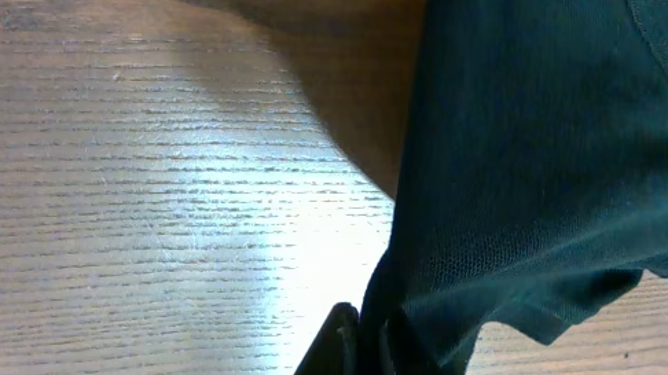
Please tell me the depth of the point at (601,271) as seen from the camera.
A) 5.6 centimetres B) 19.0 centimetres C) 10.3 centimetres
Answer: B
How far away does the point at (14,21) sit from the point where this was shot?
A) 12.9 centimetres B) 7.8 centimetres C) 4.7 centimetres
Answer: A
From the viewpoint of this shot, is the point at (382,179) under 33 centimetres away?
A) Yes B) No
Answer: A
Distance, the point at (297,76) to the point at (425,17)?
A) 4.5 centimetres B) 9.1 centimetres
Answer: A
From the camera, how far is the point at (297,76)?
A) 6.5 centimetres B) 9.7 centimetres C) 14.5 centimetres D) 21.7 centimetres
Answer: C
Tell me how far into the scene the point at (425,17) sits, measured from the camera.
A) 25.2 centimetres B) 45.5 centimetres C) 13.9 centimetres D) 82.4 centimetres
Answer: C
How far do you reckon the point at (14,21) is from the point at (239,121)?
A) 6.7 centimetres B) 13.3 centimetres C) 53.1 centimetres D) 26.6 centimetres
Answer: A
